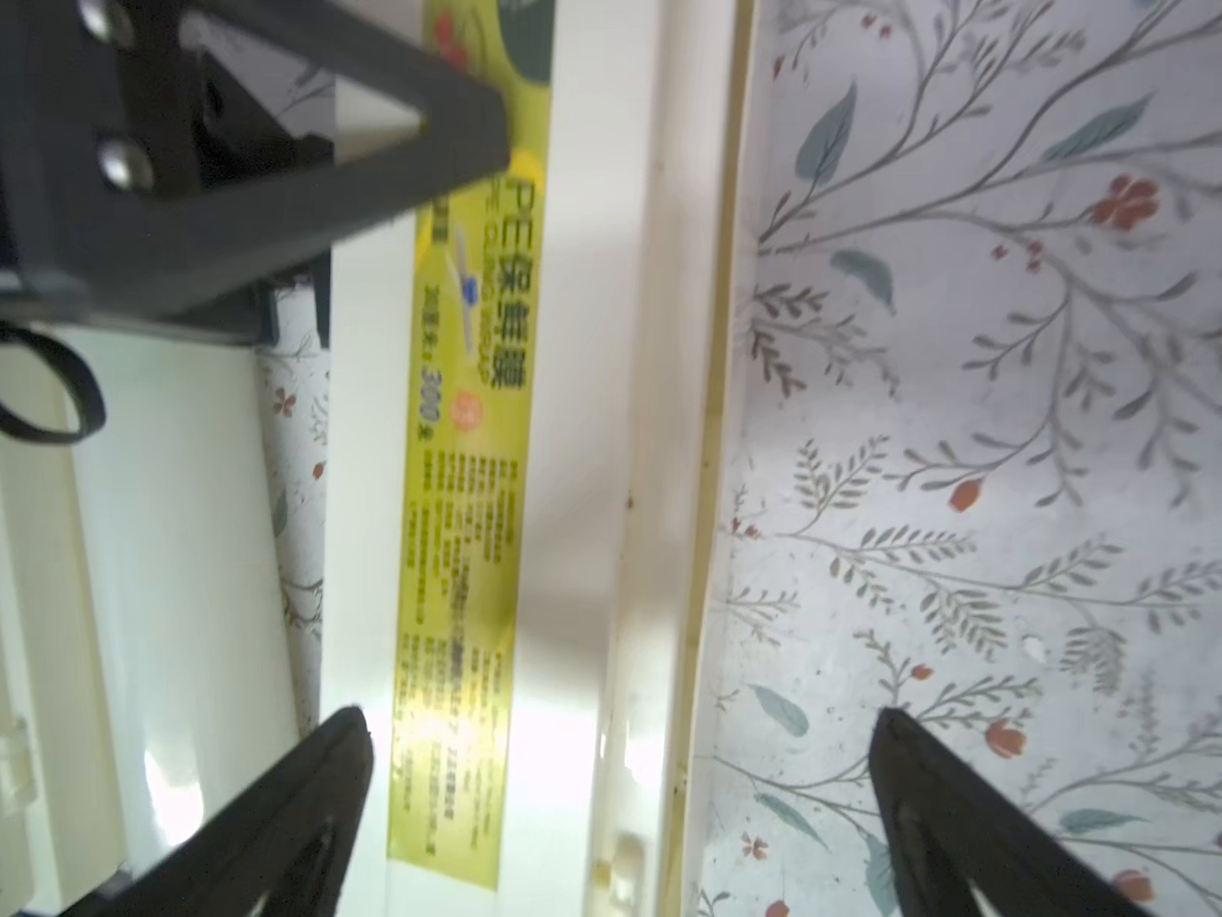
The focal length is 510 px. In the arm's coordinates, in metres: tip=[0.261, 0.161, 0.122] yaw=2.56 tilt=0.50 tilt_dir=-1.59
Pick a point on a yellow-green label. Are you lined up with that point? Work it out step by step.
Yellow-green label: at (477, 256)
Where the gripper would land: (704, 576)
Gap right in the picture ≈ -0.041 m
Gap up in the picture ≈ 0.090 m
Picture right, in the arm's axes = (cos(yaw), sin(yaw)) = (cos(2.56), sin(2.56)) = (-0.836, 0.549)
Picture up, in the arm's axes = (-sin(yaw), cos(yaw)) = (-0.549, -0.836)
Move = gap right × picture right + gap up × picture up = -0.041 × (-0.836, 0.549) + 0.090 × (-0.549, -0.836) = (-0.015, -0.098) m
New position = tip + move = (0.261, 0.161) + (-0.015, -0.098) = (0.246, 0.063) m
Distance to move = √((-0.015)² + (-0.098)²) = 0.099 m
Lined up (within 0.02 m)? 0.099 ≥ 0.02, so no
